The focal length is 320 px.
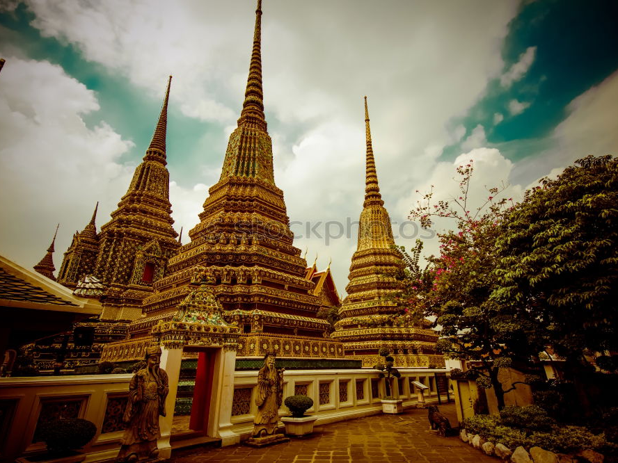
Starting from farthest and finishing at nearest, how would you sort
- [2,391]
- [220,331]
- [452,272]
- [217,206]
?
[217,206] > [452,272] > [220,331] > [2,391]

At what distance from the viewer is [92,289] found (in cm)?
1323

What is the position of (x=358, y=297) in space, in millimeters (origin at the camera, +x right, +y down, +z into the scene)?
(2840, 3793, 18338)

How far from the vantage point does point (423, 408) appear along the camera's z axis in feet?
40.3

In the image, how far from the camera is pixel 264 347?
10.1 meters

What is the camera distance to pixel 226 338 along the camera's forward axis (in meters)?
7.08

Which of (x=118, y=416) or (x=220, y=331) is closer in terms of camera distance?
(x=118, y=416)

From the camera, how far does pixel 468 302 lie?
8.98m

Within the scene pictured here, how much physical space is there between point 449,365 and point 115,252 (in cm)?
2035

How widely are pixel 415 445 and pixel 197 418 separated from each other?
4553 mm

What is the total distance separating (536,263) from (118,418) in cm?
852

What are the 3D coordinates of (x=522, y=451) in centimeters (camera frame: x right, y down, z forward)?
(368, 380, 548)

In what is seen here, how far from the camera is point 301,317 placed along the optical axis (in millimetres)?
12198

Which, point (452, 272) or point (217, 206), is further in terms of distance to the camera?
point (217, 206)

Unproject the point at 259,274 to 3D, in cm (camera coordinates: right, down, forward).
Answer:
(-179, 159, 1187)

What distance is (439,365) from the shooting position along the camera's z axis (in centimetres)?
1686

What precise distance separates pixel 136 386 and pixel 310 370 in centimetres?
491

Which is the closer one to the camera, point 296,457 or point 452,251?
point 296,457

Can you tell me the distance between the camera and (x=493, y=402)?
8106 millimetres

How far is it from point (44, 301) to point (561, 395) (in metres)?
9.93

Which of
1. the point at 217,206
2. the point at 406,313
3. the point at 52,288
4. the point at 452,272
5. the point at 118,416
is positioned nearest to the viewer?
the point at 52,288

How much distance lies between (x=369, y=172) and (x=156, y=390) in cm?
2034

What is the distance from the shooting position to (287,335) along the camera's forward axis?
37.1 feet
